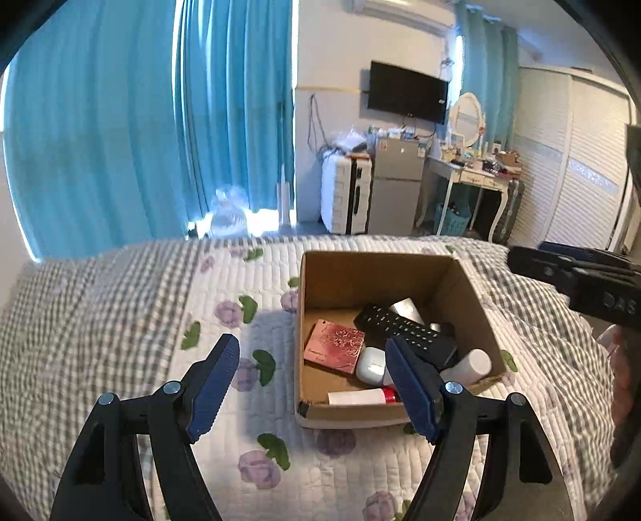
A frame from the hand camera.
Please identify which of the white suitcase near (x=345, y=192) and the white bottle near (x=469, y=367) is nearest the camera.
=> The white bottle.
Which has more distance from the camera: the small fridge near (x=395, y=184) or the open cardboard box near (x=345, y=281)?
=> The small fridge.
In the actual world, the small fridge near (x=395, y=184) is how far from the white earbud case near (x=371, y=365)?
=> 5.5 feet.
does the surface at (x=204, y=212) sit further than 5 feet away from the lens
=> Yes.
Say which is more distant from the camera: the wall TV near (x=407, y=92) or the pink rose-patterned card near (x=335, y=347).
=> The wall TV.
